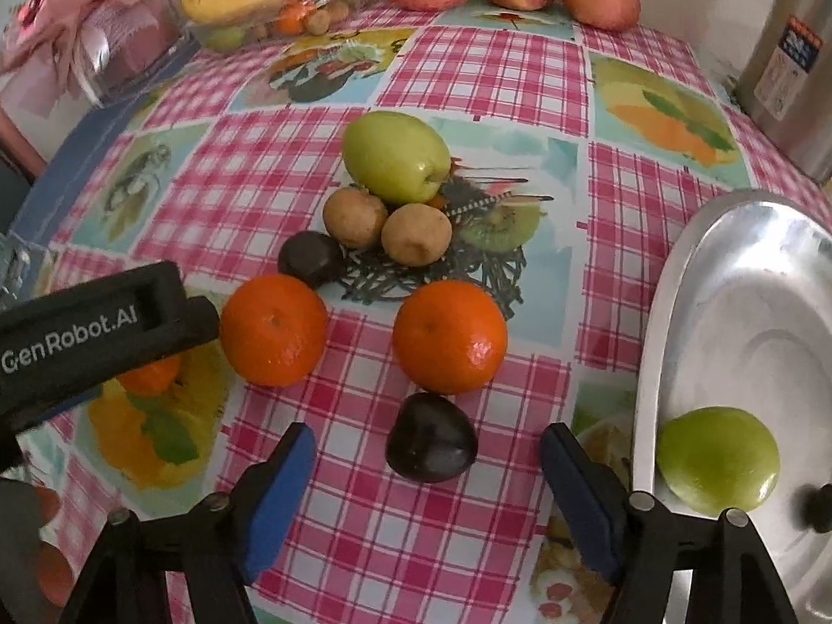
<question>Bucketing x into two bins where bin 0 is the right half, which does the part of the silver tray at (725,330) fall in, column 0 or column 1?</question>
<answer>Column 0.</answer>
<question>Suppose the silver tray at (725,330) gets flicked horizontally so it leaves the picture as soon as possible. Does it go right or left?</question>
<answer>Right.</answer>
